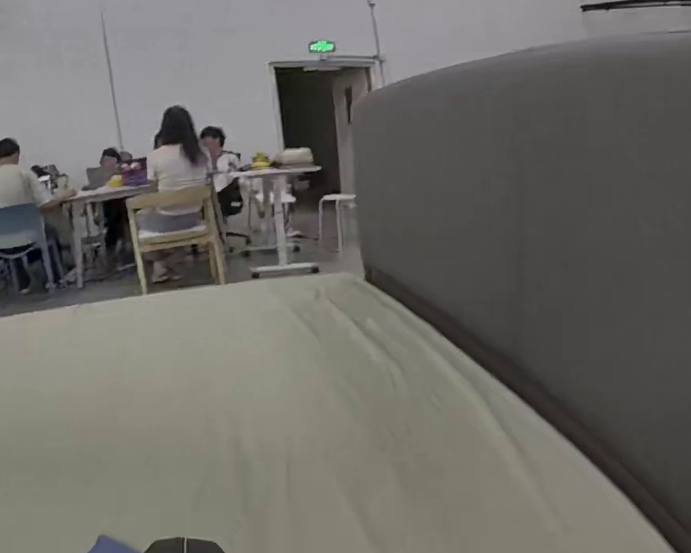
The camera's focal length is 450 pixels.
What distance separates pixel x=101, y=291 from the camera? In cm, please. Its depth is about 307.8 centimetres.
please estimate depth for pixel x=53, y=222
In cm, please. 292.9 centimetres, roughly.
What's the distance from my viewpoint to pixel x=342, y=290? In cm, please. The camera is 119.9 centimetres from pixel x=342, y=290.
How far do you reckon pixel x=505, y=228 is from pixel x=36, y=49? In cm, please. I get 621.7 centimetres.
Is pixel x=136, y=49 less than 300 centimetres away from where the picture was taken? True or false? False
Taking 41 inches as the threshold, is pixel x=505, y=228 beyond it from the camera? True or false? False
